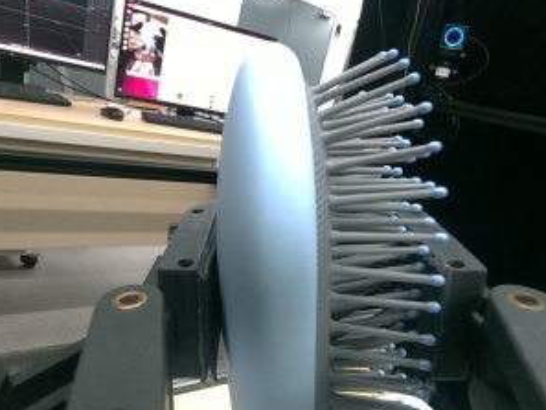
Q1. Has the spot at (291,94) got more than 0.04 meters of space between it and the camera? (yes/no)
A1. Yes

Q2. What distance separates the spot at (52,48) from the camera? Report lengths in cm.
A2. Estimated at 138.4 centimeters.

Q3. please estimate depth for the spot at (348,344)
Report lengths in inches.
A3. It's 3.4 inches away.

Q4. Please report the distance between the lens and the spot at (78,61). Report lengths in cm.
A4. Its depth is about 143.7 centimeters.

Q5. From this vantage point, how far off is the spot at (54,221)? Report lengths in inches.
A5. It's about 48.6 inches away.

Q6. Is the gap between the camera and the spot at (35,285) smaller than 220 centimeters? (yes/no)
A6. Yes

